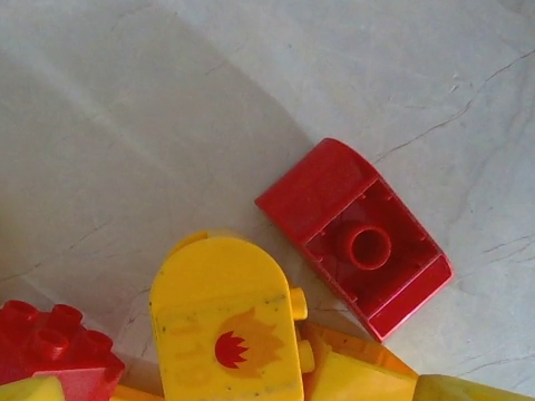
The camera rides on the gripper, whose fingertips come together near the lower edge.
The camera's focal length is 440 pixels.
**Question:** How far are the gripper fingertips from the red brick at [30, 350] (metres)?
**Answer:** ~0.056 m.

